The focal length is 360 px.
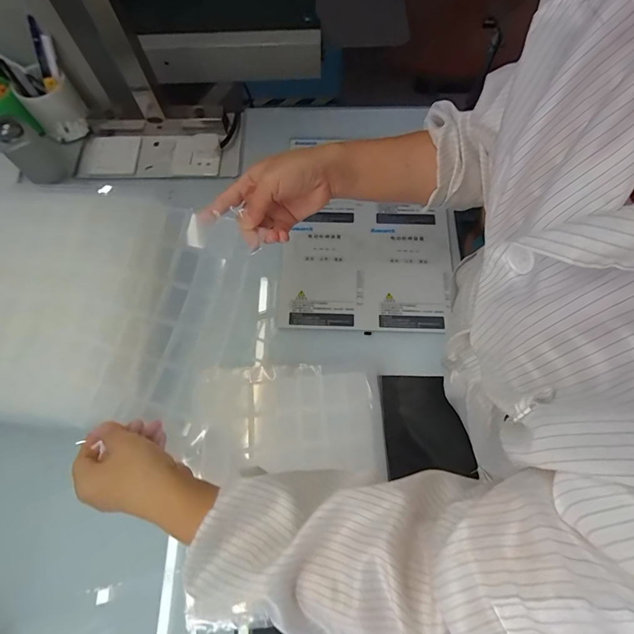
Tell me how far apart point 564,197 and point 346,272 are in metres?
0.399

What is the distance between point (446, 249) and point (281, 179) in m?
0.341

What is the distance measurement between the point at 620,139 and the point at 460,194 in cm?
23.2

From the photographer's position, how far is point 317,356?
519mm

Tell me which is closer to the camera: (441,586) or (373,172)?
(441,586)

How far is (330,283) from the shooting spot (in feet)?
1.869

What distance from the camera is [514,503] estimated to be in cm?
18.7

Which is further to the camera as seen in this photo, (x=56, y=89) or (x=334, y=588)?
(x=56, y=89)

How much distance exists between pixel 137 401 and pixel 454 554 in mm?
334

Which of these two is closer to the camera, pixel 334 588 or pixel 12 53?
pixel 334 588

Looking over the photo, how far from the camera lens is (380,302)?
55.6 cm

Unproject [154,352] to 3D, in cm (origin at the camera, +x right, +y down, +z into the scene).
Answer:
(-17.4, 3.9, 39.0)

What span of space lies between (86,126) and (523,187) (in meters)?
0.770

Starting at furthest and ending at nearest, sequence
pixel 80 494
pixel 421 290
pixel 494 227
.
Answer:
pixel 421 290, pixel 80 494, pixel 494 227

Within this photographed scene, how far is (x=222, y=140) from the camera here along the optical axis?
0.665 m

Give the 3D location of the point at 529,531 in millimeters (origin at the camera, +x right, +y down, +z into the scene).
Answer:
(102, 103, 174)

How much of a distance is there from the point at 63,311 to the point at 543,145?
0.477m

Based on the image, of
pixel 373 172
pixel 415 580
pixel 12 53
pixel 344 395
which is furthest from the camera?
pixel 12 53

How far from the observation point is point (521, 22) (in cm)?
119.8

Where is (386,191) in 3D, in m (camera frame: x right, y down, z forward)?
(0.076, -0.138, 0.398)

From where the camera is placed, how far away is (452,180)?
38.1 centimetres

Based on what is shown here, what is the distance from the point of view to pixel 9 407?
0.389 m

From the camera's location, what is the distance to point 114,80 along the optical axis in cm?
70.0
